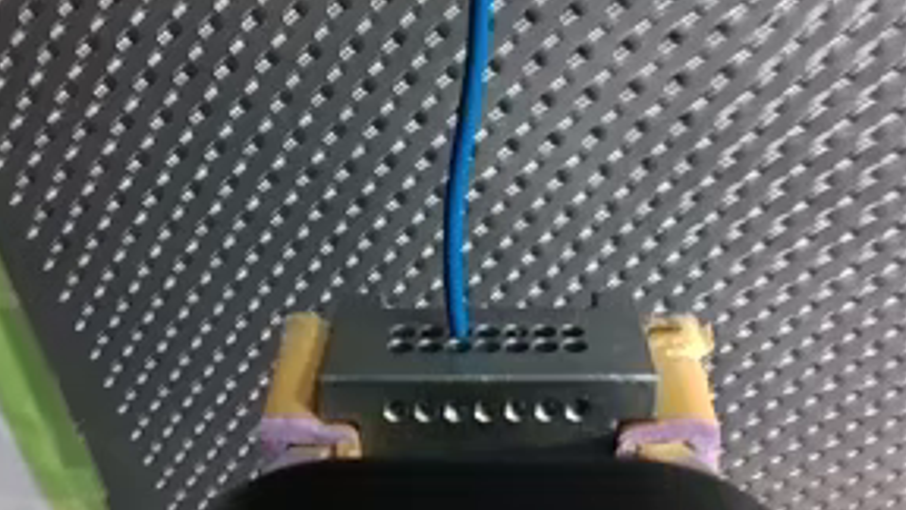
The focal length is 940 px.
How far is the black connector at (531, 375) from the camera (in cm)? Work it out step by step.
Real span: about 4.0 cm
Endpoints: (318, 381), (652, 372)
Span in pixels = sqrt((652 - 318)^2 + (381 - 372)^2) = 334 px
Distance from the camera = focal length * real span / span in pixels = 940 * 4.0 / 334 = 11.3 cm
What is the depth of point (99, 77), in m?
0.440
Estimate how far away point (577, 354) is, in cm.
11.5
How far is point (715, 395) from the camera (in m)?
0.506
